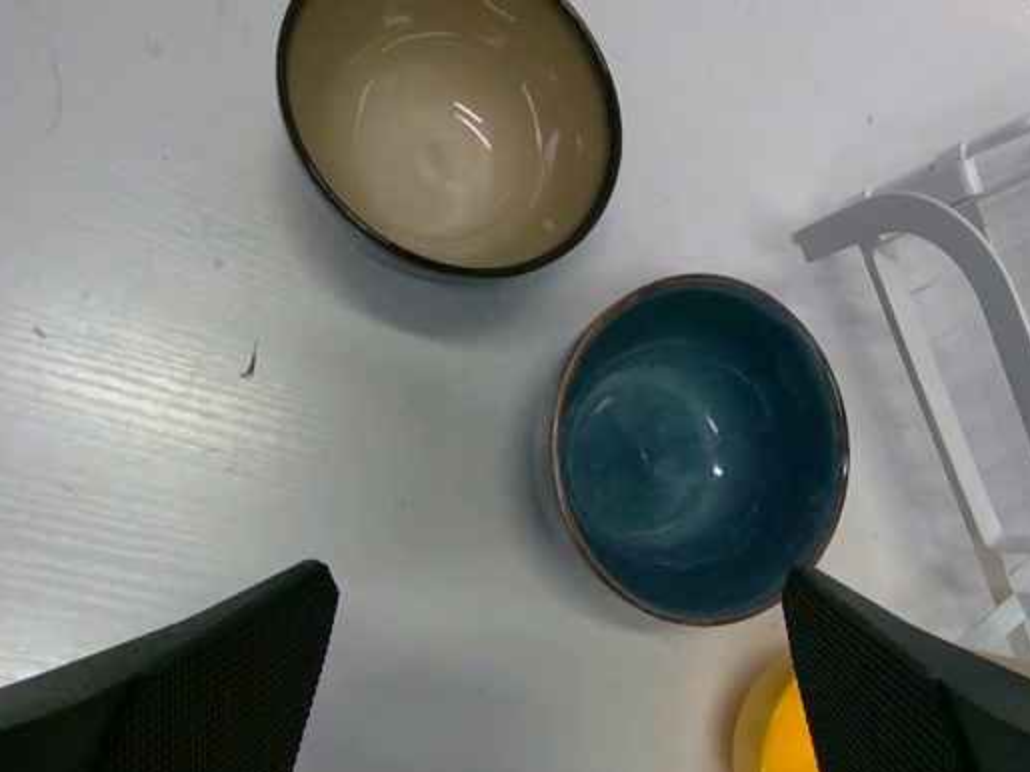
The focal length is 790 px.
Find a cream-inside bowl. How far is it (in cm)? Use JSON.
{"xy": [455, 125], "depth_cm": 32.5}
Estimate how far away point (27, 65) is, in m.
0.273
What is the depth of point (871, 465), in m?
0.433
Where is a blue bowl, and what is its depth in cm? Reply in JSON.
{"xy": [699, 441], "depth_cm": 37.7}
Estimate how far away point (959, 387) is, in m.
0.465
